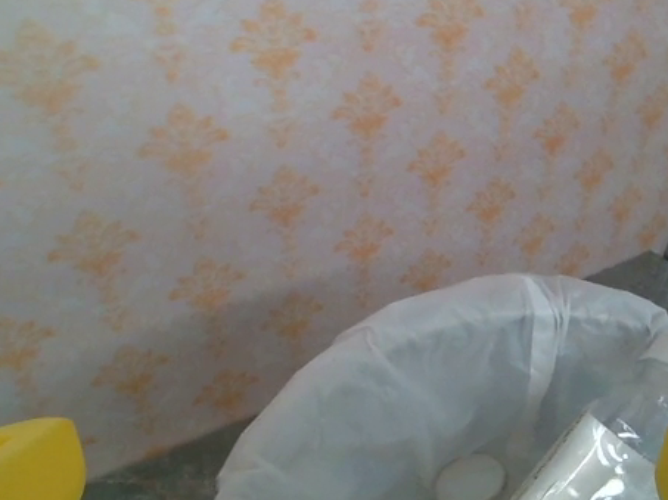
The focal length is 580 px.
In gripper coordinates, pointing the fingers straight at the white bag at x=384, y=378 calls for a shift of 1 cm right and 9 cm down.
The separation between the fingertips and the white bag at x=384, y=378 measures 15 cm.
